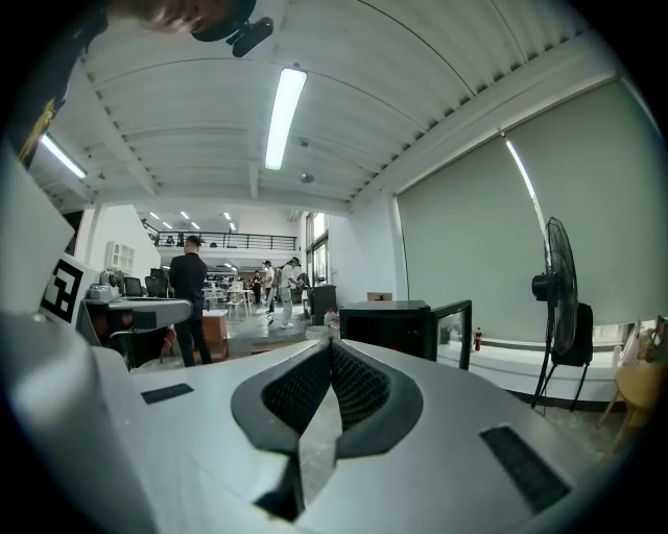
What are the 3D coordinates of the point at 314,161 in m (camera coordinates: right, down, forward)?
(-0.307, -1.628, 2.229)

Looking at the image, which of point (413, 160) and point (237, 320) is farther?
point (237, 320)

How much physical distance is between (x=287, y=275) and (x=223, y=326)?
1629 millimetres

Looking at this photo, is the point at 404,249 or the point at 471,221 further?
the point at 404,249

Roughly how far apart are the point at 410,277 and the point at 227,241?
16.638 ft

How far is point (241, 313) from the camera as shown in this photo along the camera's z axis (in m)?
4.138

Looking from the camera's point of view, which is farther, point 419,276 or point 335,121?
point 419,276

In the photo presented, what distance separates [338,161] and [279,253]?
11.344 feet

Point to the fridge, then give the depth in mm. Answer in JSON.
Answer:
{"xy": [391, 326], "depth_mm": 693}

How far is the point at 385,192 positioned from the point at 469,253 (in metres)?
1.685

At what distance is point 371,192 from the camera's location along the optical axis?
2.785 m

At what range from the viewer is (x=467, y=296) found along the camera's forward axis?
1511 mm

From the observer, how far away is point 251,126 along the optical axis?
4.457ft

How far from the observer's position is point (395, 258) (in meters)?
2.337

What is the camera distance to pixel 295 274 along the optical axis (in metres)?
3.494

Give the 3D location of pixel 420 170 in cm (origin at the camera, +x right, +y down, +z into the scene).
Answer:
(125.3, -135.6, 192.5)

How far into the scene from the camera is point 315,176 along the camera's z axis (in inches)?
104.10

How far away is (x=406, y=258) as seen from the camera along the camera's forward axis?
2376 mm
